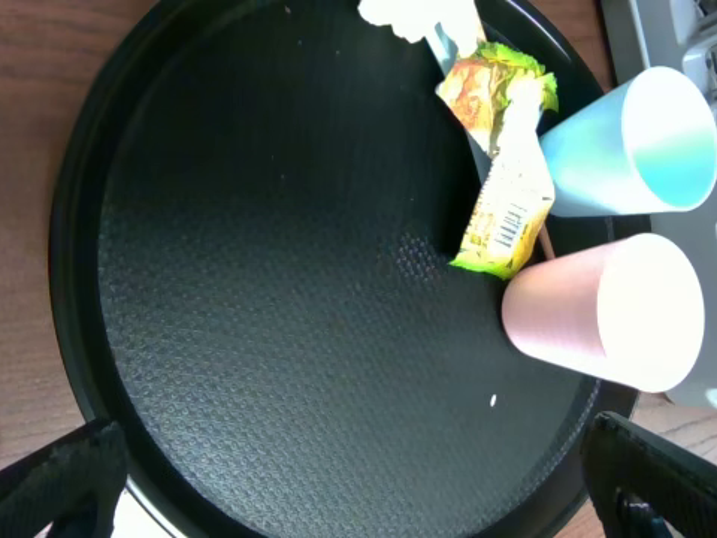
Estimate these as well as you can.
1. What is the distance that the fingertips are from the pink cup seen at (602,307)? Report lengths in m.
0.17
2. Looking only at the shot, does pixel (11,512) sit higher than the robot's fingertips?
no
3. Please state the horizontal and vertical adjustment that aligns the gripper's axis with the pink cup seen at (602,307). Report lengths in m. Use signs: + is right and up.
0.11, -0.04
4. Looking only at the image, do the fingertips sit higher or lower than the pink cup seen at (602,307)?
lower
